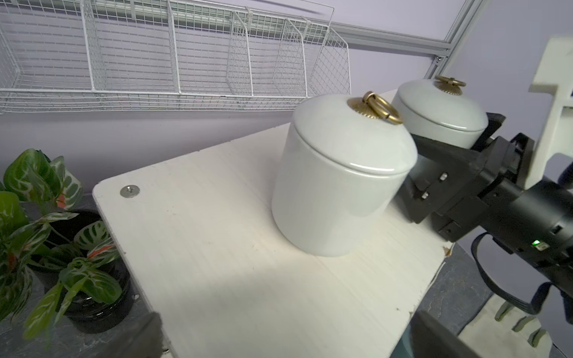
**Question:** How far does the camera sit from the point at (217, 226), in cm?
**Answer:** 17.2 cm

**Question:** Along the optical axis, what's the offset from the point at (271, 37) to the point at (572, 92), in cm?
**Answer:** -38.4 cm

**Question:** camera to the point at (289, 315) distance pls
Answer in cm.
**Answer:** 14.1 cm

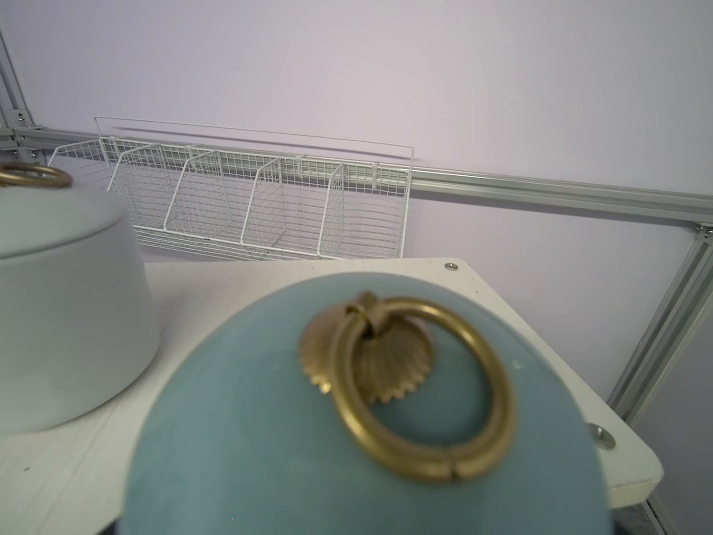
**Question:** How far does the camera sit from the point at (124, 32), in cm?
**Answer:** 45.9 cm

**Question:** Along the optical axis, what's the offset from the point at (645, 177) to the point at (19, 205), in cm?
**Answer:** -29.1 cm

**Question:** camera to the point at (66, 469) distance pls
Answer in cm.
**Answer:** 11.6 cm

